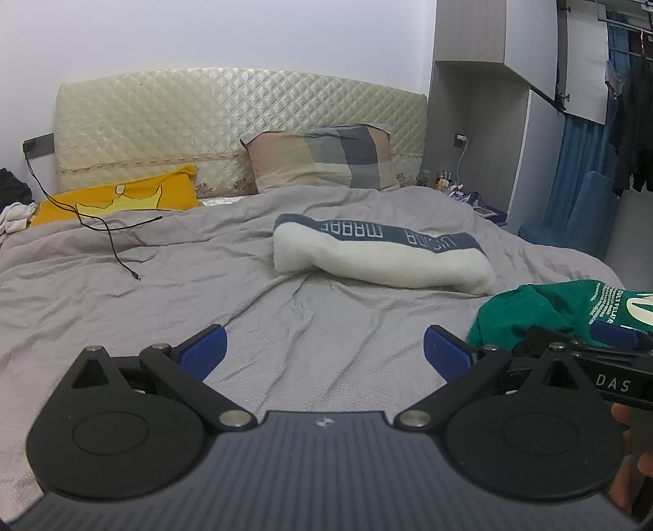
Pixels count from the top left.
Operator: What is the depth value of the pillow located at [322, 159], in m? A rough figure will do.
Robot: It's 1.22 m away.
Operator: Give the pixel coordinates of a cushion.
Robot: [122, 199]
Operator: Locate the headboard and estimate the distance from the camera (m).
Robot: [204, 119], 1.10 m
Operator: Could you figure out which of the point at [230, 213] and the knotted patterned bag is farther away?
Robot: I don't see the knotted patterned bag anywhere in the frame.
Operator: Find a curtain. Give the pixel, then the depth in m.
Robot: [579, 163], 1.55 m
